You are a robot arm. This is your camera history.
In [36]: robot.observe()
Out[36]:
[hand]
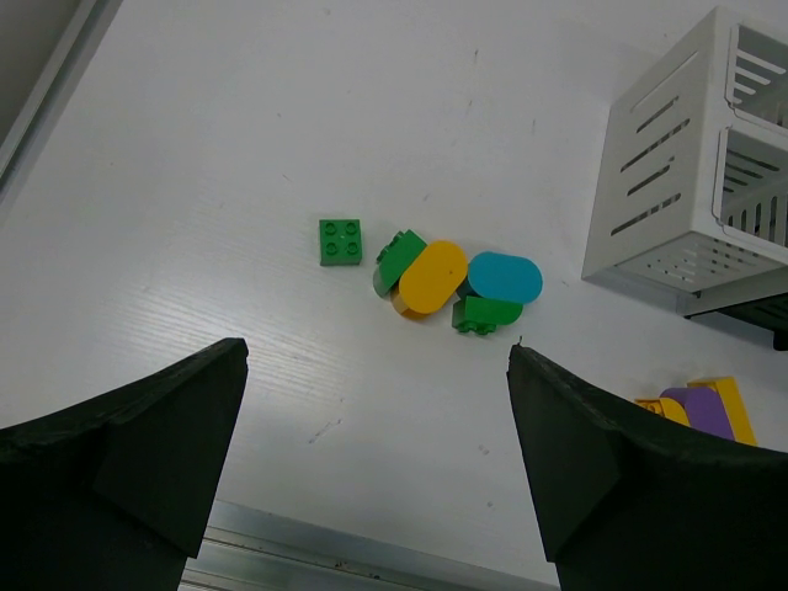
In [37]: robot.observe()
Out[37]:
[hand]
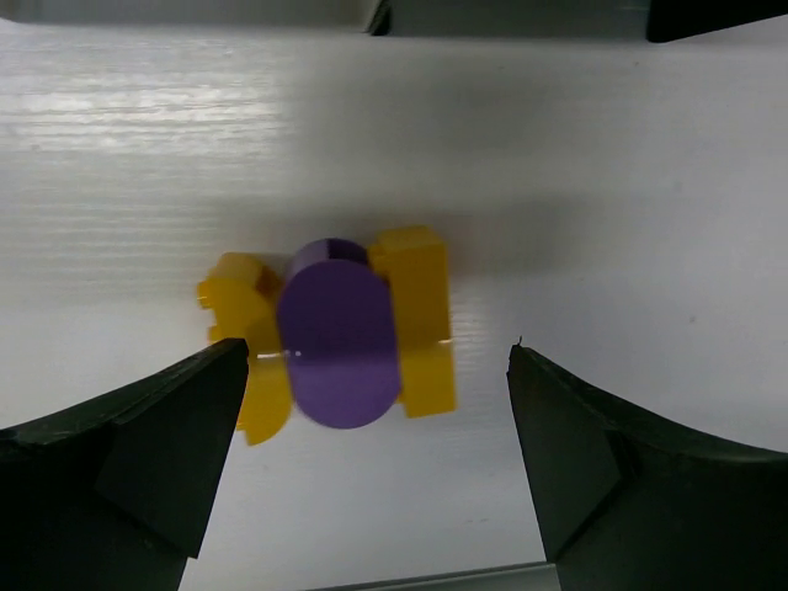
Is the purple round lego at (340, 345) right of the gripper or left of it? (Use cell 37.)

Left.

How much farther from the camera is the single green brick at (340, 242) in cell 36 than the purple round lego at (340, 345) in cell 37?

20.8 centimeters.

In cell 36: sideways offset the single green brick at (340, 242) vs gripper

Left: 3.6 centimeters.

